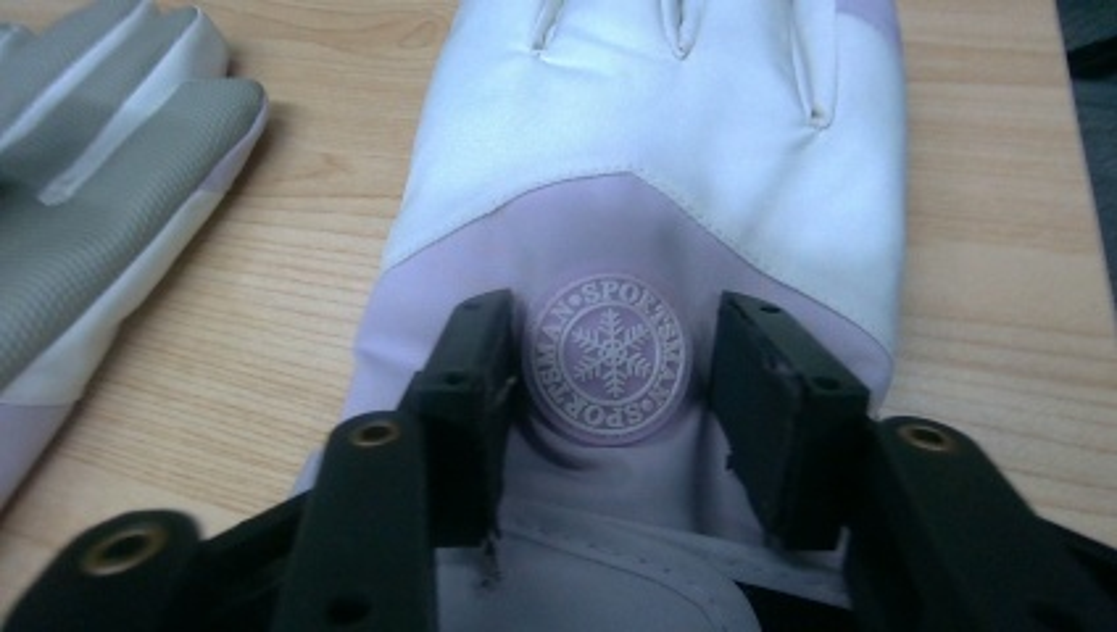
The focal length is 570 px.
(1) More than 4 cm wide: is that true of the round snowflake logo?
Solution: no
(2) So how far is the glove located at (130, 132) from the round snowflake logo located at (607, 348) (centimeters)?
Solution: The glove located at (130, 132) and the round snowflake logo located at (607, 348) sit about 14.8 cm from each other.
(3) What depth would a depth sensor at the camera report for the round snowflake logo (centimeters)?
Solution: Measured from the camera, the round snowflake logo is 8.6 cm away.
